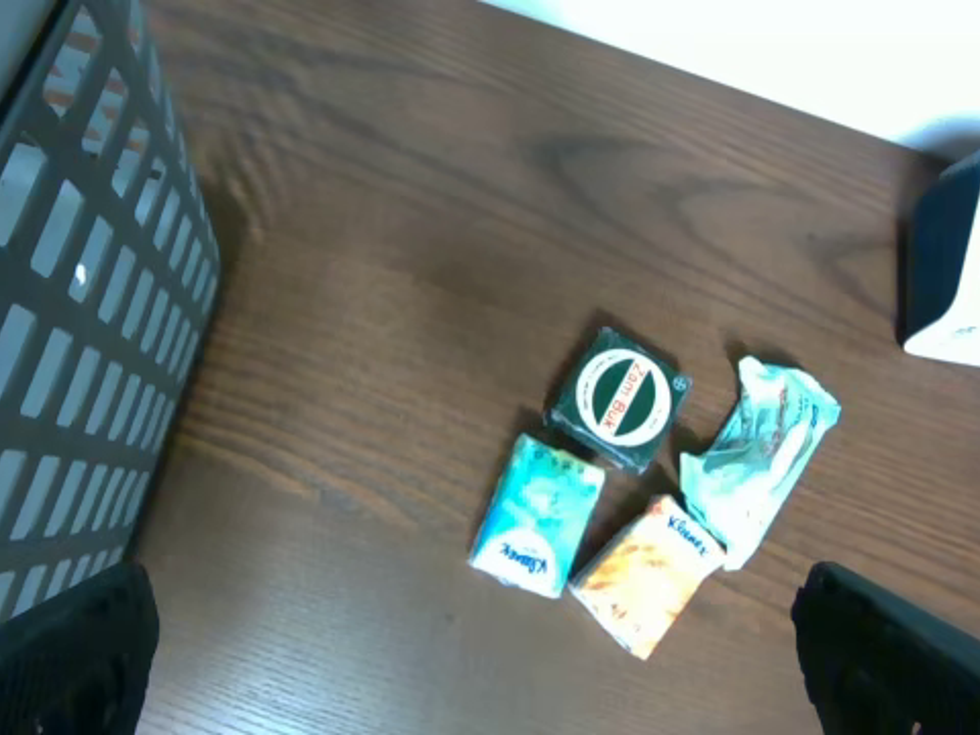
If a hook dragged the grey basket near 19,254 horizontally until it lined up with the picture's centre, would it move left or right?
Right.
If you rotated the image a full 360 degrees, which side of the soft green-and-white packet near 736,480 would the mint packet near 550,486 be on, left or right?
Left.
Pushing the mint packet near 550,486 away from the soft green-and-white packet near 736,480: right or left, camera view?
Left.
